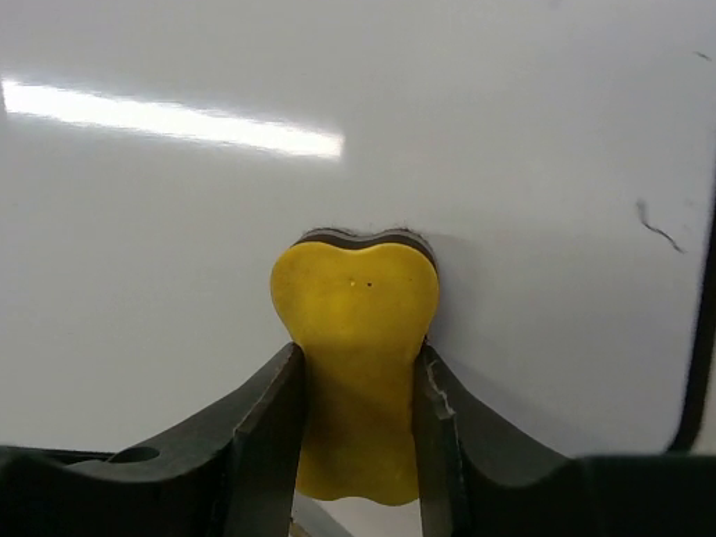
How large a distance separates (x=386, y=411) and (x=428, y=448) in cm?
3.0

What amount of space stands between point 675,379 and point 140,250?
174mm

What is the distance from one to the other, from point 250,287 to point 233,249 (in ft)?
0.04

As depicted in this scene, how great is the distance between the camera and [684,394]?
14.9cm

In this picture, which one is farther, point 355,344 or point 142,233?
point 142,233

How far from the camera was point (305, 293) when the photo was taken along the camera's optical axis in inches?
5.06

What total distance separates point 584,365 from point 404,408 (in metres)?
0.07

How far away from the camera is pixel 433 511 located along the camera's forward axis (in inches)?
3.72

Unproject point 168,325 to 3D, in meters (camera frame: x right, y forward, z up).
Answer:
(-0.063, 0.184, -0.019)

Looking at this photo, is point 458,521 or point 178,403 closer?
point 458,521

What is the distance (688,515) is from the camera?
3.0 centimetres

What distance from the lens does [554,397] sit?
169 millimetres

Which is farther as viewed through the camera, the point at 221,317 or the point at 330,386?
the point at 221,317

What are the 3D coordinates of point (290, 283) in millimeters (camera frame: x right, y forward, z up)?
(-16, 129, -4)

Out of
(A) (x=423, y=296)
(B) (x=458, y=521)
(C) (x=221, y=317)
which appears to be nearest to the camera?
(B) (x=458, y=521)

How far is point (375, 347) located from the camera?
0.421 feet

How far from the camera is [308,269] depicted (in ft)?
0.42

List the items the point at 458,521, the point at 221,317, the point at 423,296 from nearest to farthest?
the point at 458,521, the point at 423,296, the point at 221,317

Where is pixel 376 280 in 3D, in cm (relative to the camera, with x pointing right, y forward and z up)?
(0.4, 12.4, -0.3)

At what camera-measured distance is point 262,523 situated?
0.10 meters

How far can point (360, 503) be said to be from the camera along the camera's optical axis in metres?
0.22

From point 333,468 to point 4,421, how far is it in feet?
0.50
